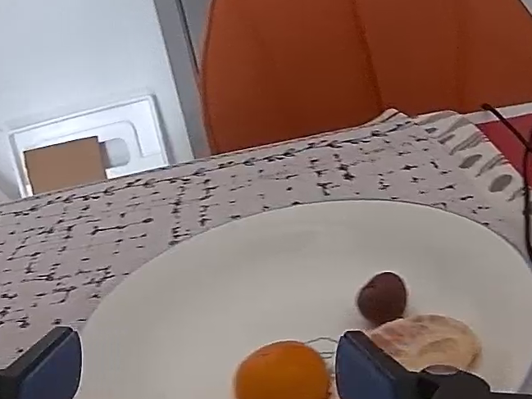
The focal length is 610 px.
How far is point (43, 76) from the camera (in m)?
1.757
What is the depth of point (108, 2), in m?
1.671
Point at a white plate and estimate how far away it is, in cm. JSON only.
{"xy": [167, 342], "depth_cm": 29.6}
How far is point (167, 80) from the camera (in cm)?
175.5
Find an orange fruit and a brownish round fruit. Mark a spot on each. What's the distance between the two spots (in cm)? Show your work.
Orange fruit: pixel (280, 383), depth ≈ 22.4 cm
Brownish round fruit: pixel (381, 301), depth ≈ 27.4 cm
Offset across the image ≈ 5.7 cm
Depth offset = 27.4 - 22.4 = 5.0 cm
Straight-line distance = √(offset across the image² + depth offset²) = √(5.7² + 5.0²) = 7.6 cm
